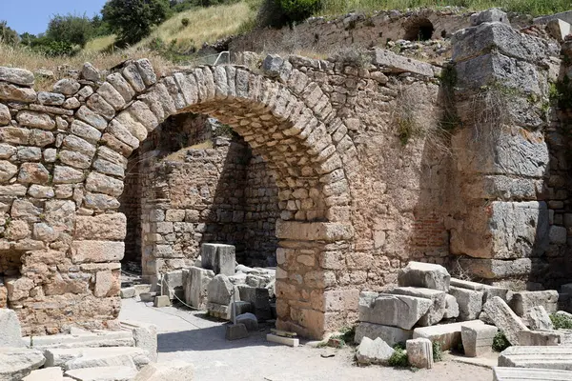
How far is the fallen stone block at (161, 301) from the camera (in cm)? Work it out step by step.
Opposite edges: (153, 302), (170, 302)
True size ≈ 34.9 cm
Apparent size = 170 - 153 = 17 px
Focal length ≈ 550 px
Distance from the camera = focal length * true size / apparent size = 550 * 34.9 / 17 = 1129.1 cm
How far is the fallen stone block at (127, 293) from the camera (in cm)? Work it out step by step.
Opposite edges: (120, 292), (135, 292)
True size ≈ 35.3 cm
Apparent size = 135 - 120 = 15 px
Distance from the camera = focal length * true size / apparent size = 550 * 35.3 / 15 = 1294.3 cm
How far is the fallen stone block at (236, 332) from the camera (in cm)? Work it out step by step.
Opposite edges: (225, 332), (248, 332)
True size ≈ 35.0 cm
Apparent size = 248 - 225 = 23 px
Distance from the camera = focal length * true size / apparent size = 550 * 35.0 / 23 = 837.0 cm
